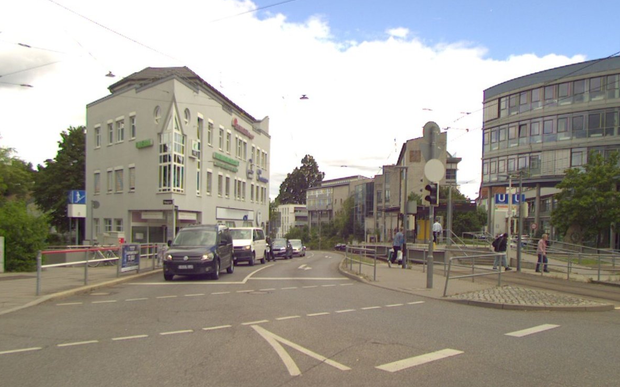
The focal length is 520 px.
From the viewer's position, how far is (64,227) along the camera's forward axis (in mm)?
48371

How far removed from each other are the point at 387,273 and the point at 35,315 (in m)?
11.4

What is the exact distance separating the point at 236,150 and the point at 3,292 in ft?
99.9

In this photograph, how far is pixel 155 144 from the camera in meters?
31.3

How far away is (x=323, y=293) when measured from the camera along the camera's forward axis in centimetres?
1226

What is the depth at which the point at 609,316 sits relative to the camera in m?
9.16

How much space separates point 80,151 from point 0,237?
107ft

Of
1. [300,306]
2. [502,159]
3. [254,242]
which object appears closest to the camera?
[300,306]

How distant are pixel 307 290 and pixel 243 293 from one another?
1.63 metres

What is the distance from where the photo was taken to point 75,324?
312 inches

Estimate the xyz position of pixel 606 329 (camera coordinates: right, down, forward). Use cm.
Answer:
(453, 201, 792)

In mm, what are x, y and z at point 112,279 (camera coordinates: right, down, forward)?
(-5846, 2429, 15059)

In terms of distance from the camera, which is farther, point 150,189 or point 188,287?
point 150,189

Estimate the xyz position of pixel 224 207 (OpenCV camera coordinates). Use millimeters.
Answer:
(-6402, 1024, 38390)

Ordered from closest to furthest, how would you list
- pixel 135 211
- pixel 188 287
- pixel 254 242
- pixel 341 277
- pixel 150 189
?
pixel 188 287, pixel 341 277, pixel 254 242, pixel 150 189, pixel 135 211

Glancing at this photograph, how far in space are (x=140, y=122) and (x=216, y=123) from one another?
5.65 m

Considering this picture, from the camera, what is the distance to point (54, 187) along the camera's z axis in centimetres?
4549

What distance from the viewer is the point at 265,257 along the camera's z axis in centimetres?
2885

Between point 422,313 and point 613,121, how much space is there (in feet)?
165

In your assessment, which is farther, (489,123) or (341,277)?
(489,123)

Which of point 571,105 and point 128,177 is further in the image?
point 571,105

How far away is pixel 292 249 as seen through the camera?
132 feet

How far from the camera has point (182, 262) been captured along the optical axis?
1600 centimetres
